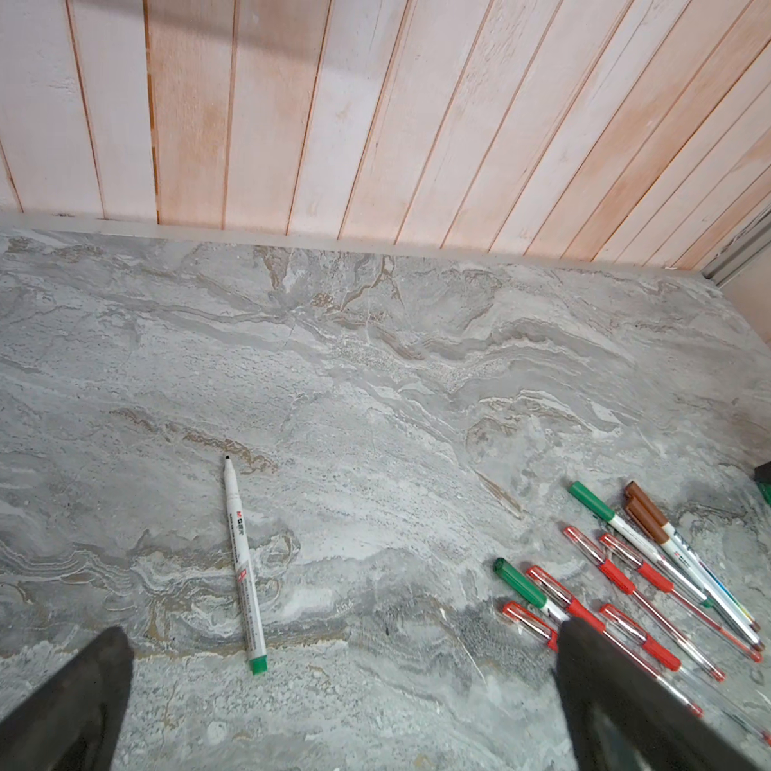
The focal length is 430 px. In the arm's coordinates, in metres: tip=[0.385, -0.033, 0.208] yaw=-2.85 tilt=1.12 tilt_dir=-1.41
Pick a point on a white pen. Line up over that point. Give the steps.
White pen: at (259, 665)
Spot straight below the gripper: (251, 706)
Gap right in the image: about 0.001 m
Gap up in the image: about 0.018 m
Image right, in the arm's axes = (cos(yaw), sin(yaw)) = (cos(-2.85), sin(-2.85)) = (-0.958, -0.287)
Image up, in the arm's axes = (-sin(yaw), cos(yaw)) = (0.287, -0.958)
Move = gap right * image right + gap up * image up = 0.001 * (-0.958, -0.287) + 0.018 * (0.287, -0.958) = (0.004, -0.018) m
New position = tip + move = (0.385, -0.033) + (0.004, -0.018) = (0.389, -0.051) m
Distance to move = sqrt(0.004^2 + (-0.018)^2) = 0.018 m
Lined up before the move (within 0.02 m)? 0.018 < 0.02, so yes
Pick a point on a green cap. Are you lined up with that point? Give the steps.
Green cap: at (503, 568)
Spot straight below the gripper: (251, 706)
Gap right in the image: about 0.178 m
Gap up in the image: about 0.080 m
Image right, in the arm's axes = (cos(yaw), sin(yaw)) = (cos(-2.85), sin(-2.85)) = (-0.958, -0.287)
Image up, in the arm's axes = (-sin(yaw), cos(yaw)) = (0.287, -0.958)
Move = gap right * image right + gap up * image up = 0.178 * (-0.958, -0.287) + 0.080 * (0.287, -0.958) = (-0.148, -0.128) m
New position = tip + move = (0.385, -0.033) + (-0.148, -0.128) = (0.237, -0.161) m
Distance to move = sqrt((-0.148)^2 + (-0.128)^2) = 0.196 m
Lined up (within 0.02 m)? 0.196 >= 0.02, so no
